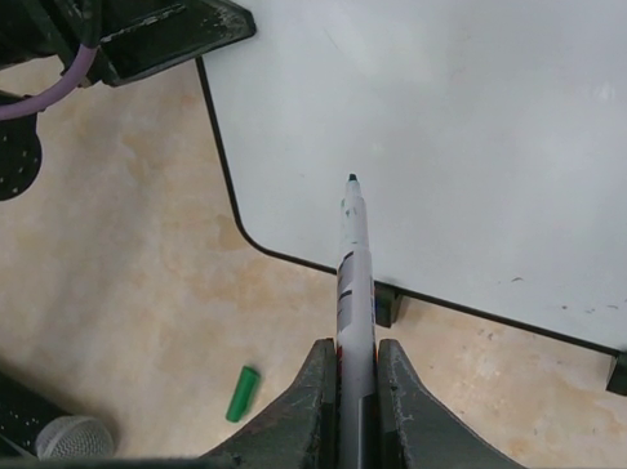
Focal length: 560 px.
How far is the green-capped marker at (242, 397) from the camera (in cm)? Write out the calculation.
True size ≈ 4.2 cm
Opposite edges: (235, 421), (252, 369)
Apparent size = √((252 − 235)² + (421 − 369)²) = 55 px
Distance = focal length × true size ÷ apparent size = 560 × 4.2 ÷ 55 = 42.8 cm
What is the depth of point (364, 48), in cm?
26.8
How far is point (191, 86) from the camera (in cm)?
46.2
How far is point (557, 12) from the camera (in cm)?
21.7
